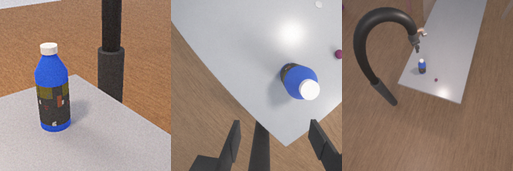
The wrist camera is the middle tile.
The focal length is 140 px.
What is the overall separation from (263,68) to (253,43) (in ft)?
0.23

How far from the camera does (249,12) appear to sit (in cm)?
32.4

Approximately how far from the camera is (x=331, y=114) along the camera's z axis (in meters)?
1.05

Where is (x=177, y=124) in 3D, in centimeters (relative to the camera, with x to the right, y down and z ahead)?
(-81.5, 40.3, 119.9)

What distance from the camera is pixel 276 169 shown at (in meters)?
1.23

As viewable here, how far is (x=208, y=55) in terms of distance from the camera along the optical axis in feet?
1.18

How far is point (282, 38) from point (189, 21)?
282 mm

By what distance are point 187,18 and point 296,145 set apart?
1248 millimetres

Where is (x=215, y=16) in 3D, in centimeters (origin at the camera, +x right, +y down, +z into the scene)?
(-11.6, -19.0, 33.3)

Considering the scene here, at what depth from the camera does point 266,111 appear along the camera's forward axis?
38.1cm

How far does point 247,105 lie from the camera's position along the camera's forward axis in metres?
0.38

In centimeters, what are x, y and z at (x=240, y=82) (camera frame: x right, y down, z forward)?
(-4.5, -0.9, 36.8)

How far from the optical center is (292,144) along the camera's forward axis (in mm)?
1141

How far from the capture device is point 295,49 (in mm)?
337

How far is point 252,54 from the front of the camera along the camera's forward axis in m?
0.35
